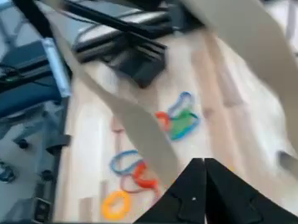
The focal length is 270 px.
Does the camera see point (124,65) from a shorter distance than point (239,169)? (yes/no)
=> No
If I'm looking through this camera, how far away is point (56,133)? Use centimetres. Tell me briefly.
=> Depth: 65.0 cm.
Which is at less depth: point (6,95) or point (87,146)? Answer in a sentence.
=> Point (87,146) is closest.
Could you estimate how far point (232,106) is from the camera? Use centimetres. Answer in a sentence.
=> I'd estimate 51.8 cm.
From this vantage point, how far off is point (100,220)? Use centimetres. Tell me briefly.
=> Depth: 48.1 cm.
